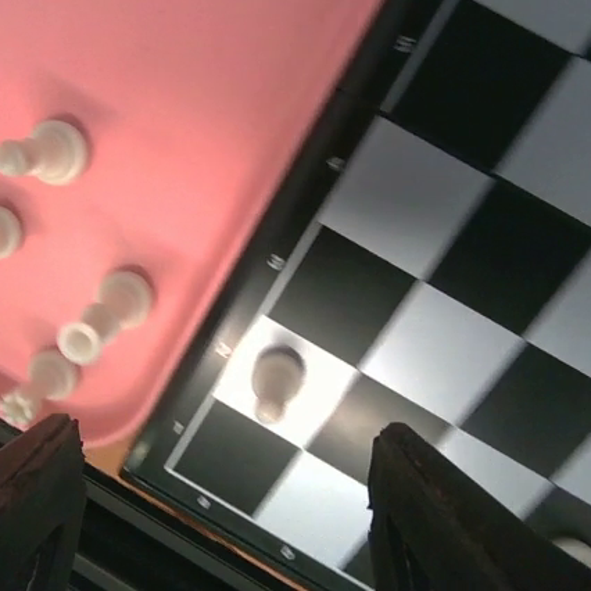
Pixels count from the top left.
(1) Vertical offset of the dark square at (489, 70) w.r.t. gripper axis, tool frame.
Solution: Aligning the fingers with the dark square at (489, 70), as seen in the wrist camera, takes a vertical move of 5.6 cm up.
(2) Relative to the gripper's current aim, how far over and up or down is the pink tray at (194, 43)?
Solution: The horizontal and vertical correction to target the pink tray is 1.1 cm to the left and 6.0 cm up.
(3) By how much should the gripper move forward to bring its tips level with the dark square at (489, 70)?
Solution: Along the tool axis, the dark square at (489, 70) sits beyond the tool tip by 6.8 cm.
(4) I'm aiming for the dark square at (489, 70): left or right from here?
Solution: Measured against the claw, the dark square at (489, 70) lies right.
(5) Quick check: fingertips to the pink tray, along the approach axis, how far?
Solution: Measured along the approach axis, the fingertips are short of the pink tray by 9.4 cm.
